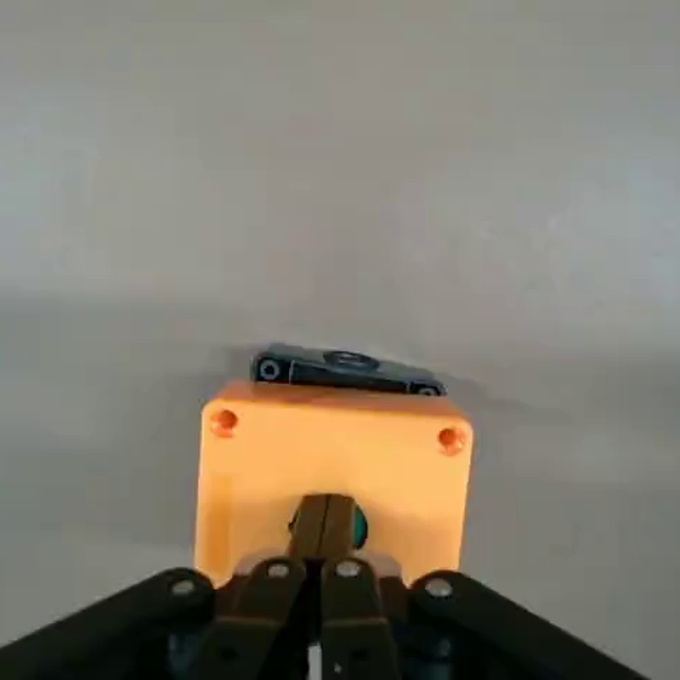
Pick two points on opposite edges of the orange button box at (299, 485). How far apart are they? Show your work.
True size ~ 7.6 cm
Edge pixels: (199, 480), (466, 495)
Apparent size = sqrt((466 - 199)**2 + (495 - 480)**2) = 267 px
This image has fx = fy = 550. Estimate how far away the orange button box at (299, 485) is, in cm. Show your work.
Distance = focal length * true size / apparent size = 550 * 7.6 / 267 = 15.7 cm
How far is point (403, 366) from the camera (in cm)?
22.5
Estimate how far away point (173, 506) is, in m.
0.233
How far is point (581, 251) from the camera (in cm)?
22.6
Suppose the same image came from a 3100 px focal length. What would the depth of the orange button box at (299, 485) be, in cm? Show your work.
Distance = focal length * true size / apparent size = 3100 * 7.6 / 267 = 88.2 cm
